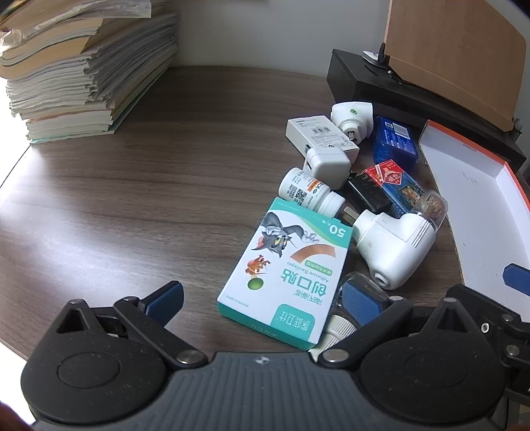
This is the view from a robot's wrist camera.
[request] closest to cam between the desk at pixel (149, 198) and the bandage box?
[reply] the bandage box
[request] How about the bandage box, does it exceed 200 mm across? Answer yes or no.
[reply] no
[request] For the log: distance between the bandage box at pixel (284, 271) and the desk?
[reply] 158 mm
